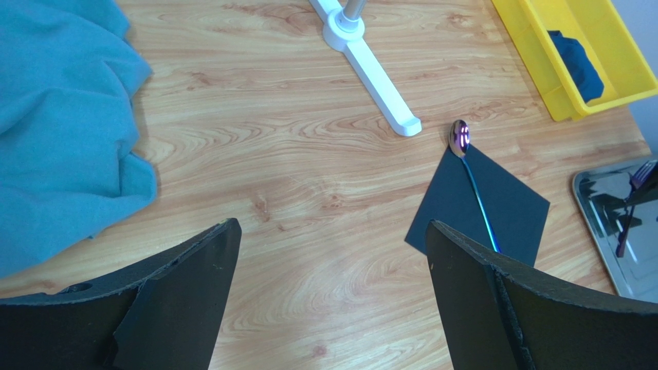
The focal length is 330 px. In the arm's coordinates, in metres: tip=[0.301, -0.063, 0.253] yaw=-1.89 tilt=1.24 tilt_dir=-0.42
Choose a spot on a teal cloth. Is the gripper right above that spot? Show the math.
Teal cloth: at (78, 183)
Going straight down, the gripper lands at: (269, 277)
Error right in the image ≈ -0.184 m
Error up in the image ≈ 0.072 m
Image right, in the arm's axes = (cos(yaw), sin(yaw)) = (cos(-1.89), sin(-1.89)) = (-0.314, -0.949)
Image up, in the arm's axes = (-sin(yaw), cos(yaw)) = (0.949, -0.314)
Move = error right × image right + error up × image up = -0.184 × (-0.314, -0.949) + 0.072 × (0.949, -0.314) = (0.126, 0.152) m
Target = tip + move = (0.301, -0.063) + (0.126, 0.152) = (0.427, 0.089) m
Distance to move = √(0.126² + 0.152²) = 0.197 m
Lined up (within 0.02 m)? 0.197 ≥ 0.02, so no
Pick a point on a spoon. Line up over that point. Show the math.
Spoon: at (460, 135)
Going straight down, the gripper lands at: (269, 277)
Error right in the image ≈ 0.260 m
Error up in the image ≈ 0.211 m
Image right, in the arm's axes = (cos(yaw), sin(yaw)) = (cos(-1.89), sin(-1.89)) = (-0.314, -0.949)
Image up, in the arm's axes = (-sin(yaw), cos(yaw)) = (0.949, -0.314)
Move = error right × image right + error up × image up = 0.260 × (-0.314, -0.949) + 0.211 × (0.949, -0.314) = (0.119, -0.313) m
Target = tip + move = (0.301, -0.063) + (0.119, -0.313) = (0.420, -0.376) m
Distance to move = √(0.119² + (-0.313)²) = 0.335 m
Already lined up (within 0.02 m)? 0.335 ≥ 0.02, so no
